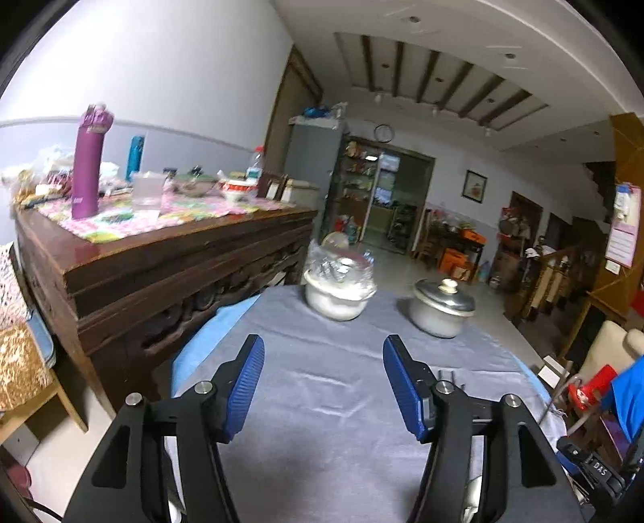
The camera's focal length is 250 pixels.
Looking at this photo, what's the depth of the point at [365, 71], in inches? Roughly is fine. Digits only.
100

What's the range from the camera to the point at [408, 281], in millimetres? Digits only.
3053

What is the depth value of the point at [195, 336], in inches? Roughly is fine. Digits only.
16

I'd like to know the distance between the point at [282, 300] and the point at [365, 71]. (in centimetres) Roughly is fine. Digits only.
358

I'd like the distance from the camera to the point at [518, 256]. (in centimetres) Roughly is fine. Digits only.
376

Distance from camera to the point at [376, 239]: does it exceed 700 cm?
No.

